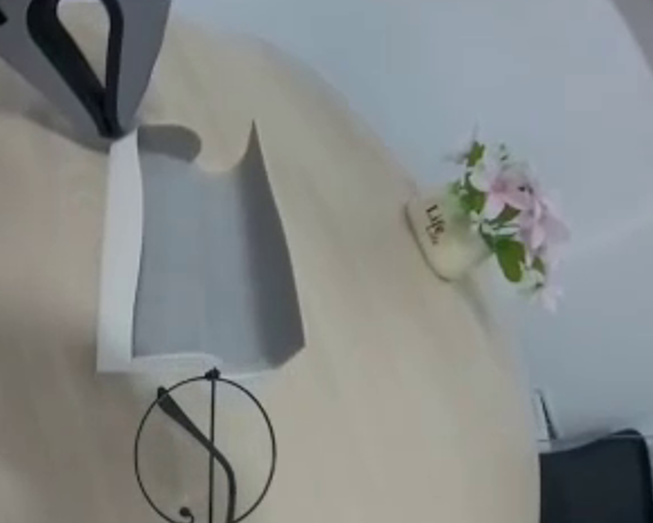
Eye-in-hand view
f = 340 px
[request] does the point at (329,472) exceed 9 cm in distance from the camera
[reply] Yes
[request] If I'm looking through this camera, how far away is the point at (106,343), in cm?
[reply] 12.2 cm
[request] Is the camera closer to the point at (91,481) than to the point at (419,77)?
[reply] Yes
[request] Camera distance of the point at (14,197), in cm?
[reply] 13.4 cm
